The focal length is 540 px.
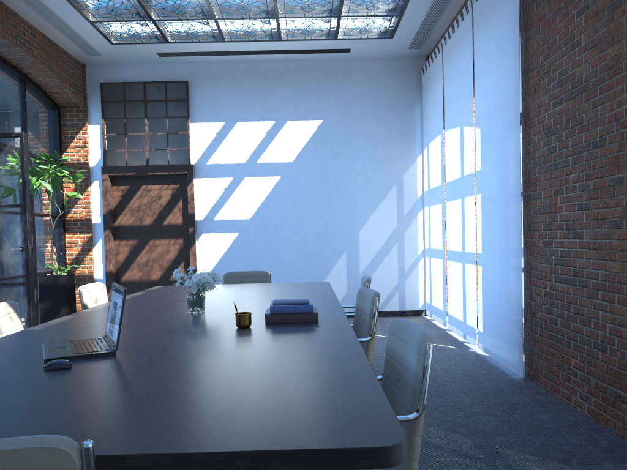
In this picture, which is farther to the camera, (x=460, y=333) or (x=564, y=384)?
(x=460, y=333)

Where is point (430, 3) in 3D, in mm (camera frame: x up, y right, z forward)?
(2988, 1383, 6397)

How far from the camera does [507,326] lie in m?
4.97

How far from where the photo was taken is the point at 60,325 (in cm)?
315

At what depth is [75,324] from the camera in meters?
3.16

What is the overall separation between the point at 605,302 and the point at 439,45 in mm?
4769

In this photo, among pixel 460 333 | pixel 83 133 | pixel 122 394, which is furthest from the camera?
pixel 83 133

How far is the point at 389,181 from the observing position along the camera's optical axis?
8.42 metres

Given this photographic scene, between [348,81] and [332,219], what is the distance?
213 cm

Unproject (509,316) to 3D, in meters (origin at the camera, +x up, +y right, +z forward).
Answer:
(-0.54, 1.78, 4.91)

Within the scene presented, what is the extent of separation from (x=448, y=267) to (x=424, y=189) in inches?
68.5

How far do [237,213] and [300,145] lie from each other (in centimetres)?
143

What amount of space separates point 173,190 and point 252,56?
2.35m

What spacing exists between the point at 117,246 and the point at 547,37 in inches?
262

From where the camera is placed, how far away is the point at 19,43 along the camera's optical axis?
6409 mm

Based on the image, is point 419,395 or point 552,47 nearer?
point 419,395

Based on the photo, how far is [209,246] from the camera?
8.42m

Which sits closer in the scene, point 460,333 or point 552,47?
point 552,47

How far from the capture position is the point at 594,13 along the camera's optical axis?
138 inches

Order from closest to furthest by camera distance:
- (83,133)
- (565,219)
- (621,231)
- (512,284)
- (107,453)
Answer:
(107,453), (621,231), (565,219), (512,284), (83,133)

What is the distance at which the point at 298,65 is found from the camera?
27.3 ft

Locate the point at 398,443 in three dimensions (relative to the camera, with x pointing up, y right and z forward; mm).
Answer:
(-427, 195, 1237)

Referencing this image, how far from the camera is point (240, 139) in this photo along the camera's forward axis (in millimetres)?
8359
